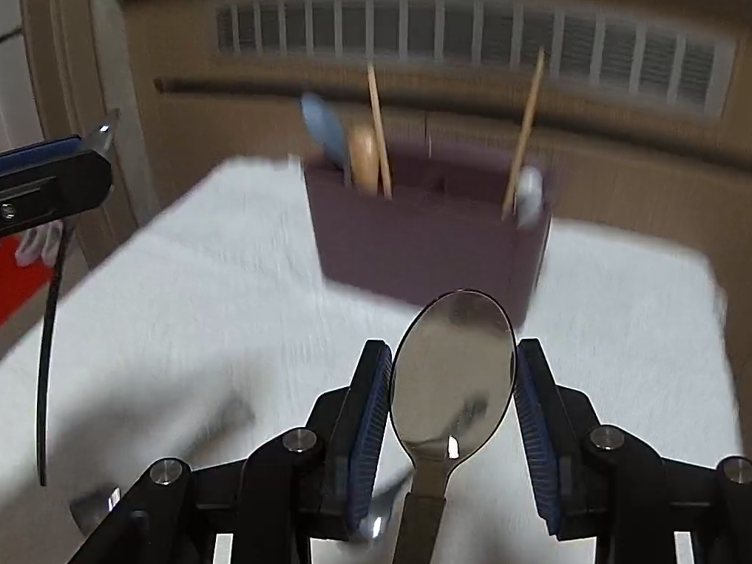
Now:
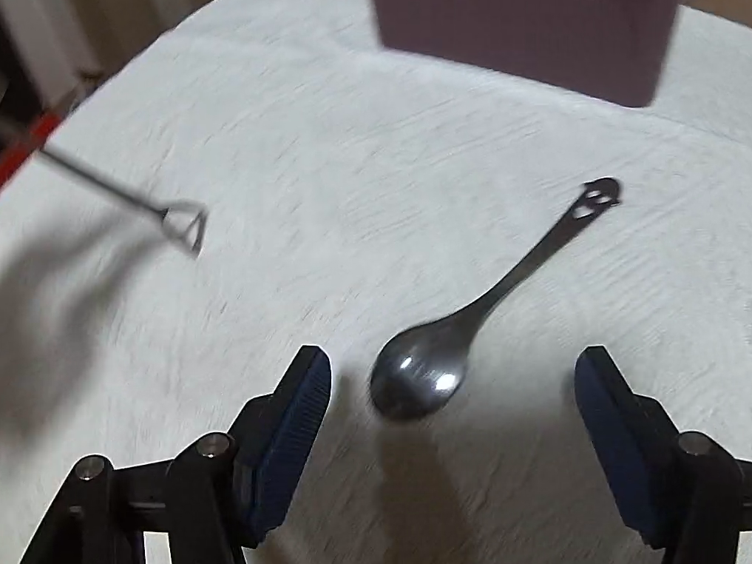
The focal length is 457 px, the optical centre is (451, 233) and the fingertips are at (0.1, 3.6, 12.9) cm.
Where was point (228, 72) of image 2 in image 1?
[207, 289]
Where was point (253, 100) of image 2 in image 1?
[231, 322]
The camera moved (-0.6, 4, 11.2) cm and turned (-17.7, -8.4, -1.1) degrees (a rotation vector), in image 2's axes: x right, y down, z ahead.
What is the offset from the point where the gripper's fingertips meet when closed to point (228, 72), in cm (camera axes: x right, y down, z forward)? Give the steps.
In image 1: (207, 289)
Lens distortion: too large to triangulate
Depth ≈ 27.4 cm
Right of the camera ≈ -15.4 cm
Down from the camera ≈ -11.1 cm
Offset = (right, down, depth) - fingertips = (-15.4, -11.1, 27.4) - (0.1, 3.6, 12.9) = (-15.5, -14.7, 14.5) cm
Between the fingers? no
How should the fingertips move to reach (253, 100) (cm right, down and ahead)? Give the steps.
In image 1: (231, 322)
Lens distortion: too large to triangulate
Depth ≈ 24.8 cm
Right of the camera ≈ -11.9 cm
Down from the camera ≈ -8.0 cm
Offset = (right, down, depth) - fingertips = (-11.9, -8.0, 24.8) - (0.1, 3.6, 12.9) = (-12.0, -11.6, 11.9) cm
Between the fingers? no
